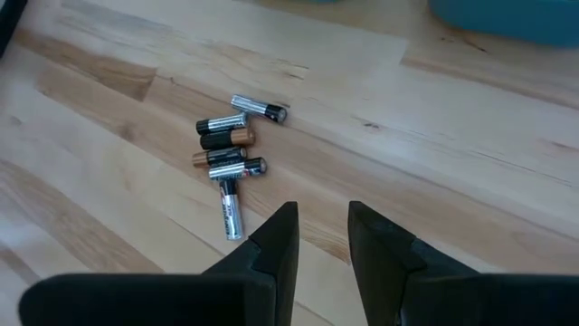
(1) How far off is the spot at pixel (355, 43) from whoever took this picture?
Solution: Roughly 9.5 inches.
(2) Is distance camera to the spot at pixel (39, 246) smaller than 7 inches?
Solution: No.
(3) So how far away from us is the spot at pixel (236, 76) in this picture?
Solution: It's about 10.8 inches away.
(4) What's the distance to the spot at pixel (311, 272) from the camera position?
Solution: About 8.8 inches.
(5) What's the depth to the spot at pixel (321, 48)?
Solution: Close to 9.9 inches.
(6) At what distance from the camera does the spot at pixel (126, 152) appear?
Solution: Depth: 12.1 inches.
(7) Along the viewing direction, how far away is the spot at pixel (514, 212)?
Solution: Maybe 7.3 inches.
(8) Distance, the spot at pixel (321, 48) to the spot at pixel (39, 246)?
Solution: Around 14.8 inches.
